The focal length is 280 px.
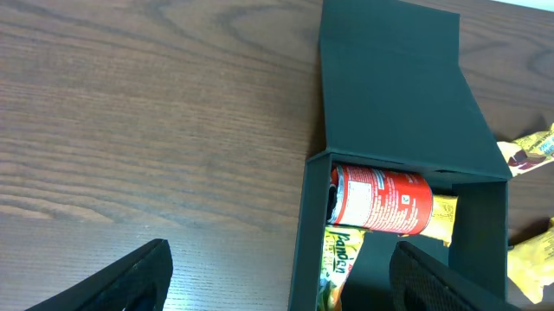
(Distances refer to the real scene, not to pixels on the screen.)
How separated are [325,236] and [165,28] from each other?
0.988 ft

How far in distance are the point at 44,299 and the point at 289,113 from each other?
325 millimetres

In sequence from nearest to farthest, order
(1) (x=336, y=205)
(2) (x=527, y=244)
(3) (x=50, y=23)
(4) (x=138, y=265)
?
1. (4) (x=138, y=265)
2. (1) (x=336, y=205)
3. (3) (x=50, y=23)
4. (2) (x=527, y=244)

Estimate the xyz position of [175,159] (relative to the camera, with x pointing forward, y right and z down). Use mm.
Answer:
(318, -117, 4)

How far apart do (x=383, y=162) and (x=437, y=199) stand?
0.11 meters

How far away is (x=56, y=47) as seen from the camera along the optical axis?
0.31m

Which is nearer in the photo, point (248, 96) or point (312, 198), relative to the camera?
point (312, 198)

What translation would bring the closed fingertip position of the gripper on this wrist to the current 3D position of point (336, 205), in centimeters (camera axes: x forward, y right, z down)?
(17.1, 5.5, 1.3)

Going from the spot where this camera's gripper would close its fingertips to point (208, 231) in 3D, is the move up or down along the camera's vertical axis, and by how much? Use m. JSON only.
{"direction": "down", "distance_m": 0.051}

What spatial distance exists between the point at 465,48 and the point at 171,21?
0.40 metres

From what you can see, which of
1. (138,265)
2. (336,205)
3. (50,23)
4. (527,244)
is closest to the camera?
(138,265)

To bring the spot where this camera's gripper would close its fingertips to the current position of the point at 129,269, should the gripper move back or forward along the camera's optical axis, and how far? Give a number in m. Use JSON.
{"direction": "back", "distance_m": 0.024}

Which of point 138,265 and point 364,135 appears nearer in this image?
point 138,265

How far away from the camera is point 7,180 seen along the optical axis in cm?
29.0

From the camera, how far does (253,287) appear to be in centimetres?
31.3

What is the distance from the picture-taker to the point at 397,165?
0.919ft

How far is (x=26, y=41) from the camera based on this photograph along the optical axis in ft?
1.02

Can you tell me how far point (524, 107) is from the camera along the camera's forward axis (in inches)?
15.62

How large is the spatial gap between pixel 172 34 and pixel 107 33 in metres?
0.07

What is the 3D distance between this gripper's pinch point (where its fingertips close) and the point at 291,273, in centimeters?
24.8

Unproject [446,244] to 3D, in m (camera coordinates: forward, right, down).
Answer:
(0.335, 0.201, 0.106)

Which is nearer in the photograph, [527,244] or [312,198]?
[312,198]

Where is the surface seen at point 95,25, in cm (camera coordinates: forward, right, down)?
(32.4, -21.3, -15.2)

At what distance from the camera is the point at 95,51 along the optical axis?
320 mm

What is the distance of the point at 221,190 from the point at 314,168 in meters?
0.11

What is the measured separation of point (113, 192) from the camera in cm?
30.4

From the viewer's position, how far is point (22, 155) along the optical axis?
29.5 centimetres
